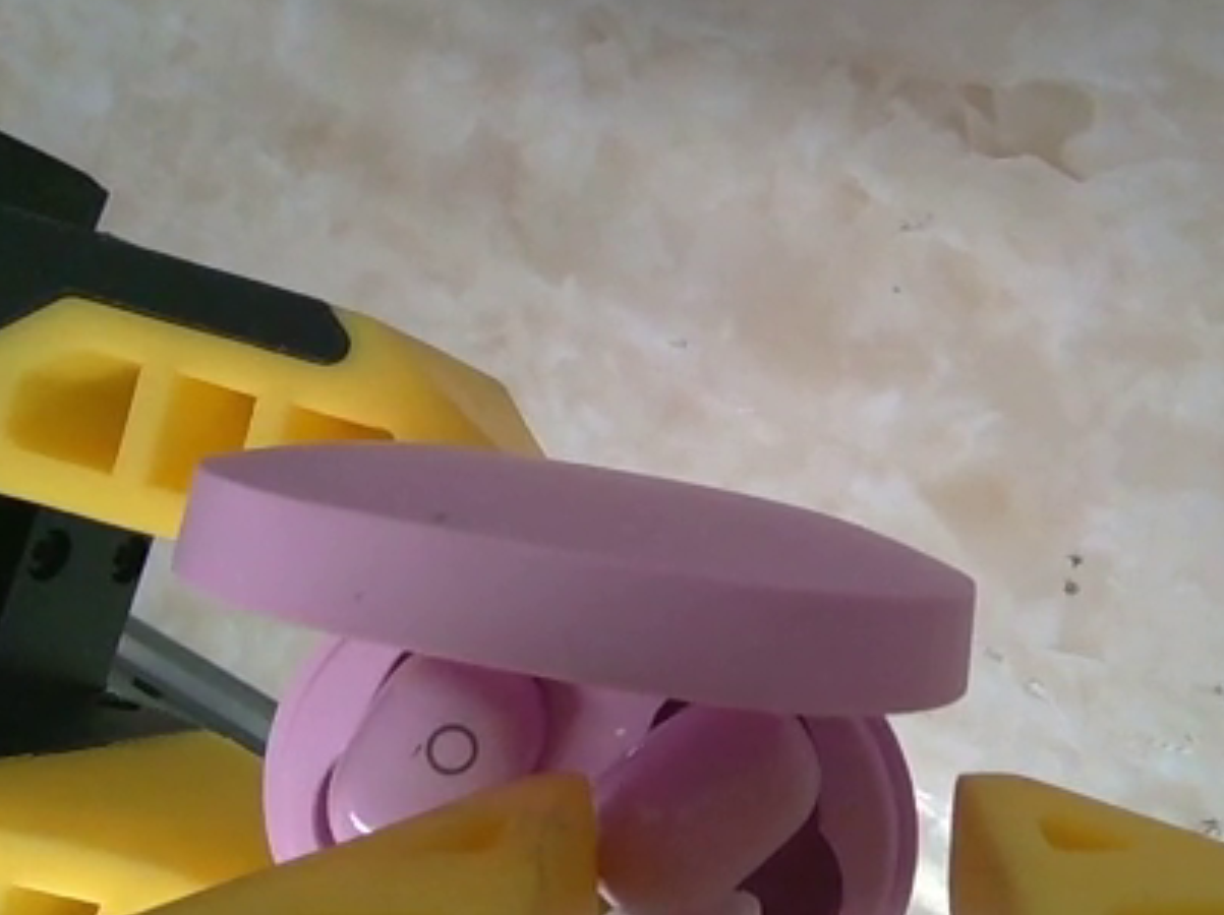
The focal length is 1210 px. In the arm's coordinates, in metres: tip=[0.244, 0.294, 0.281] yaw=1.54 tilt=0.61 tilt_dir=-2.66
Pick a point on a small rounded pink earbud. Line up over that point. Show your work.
Small rounded pink earbud: at (450, 730)
Where the gripper would land: (797, 811)
Offset right in the picture ~ -0.029 m
Offset up in the picture ~ 0.006 m
Picture right, in the arm's axes = (cos(yaw), sin(yaw)) = (cos(1.54), sin(1.54)) = (0.031, 1.000)
Picture up, in the arm's axes = (-sin(yaw), cos(yaw)) = (-1.000, 0.031)
Move = offset right * picture right + offset up * picture up = -0.029 * (0.031, 1.000) + 0.006 * (-1.000, 0.031) = (-0.007, -0.029) m
Target = tip + move = (0.244, 0.294) + (-0.007, -0.029) = (0.237, 0.265) m
Length of the move = sqrt((-0.007)**2 + (-0.029)**2) = 0.030 m
Already lined up (within 0.02 m)? 0.030 >= 0.02, so no
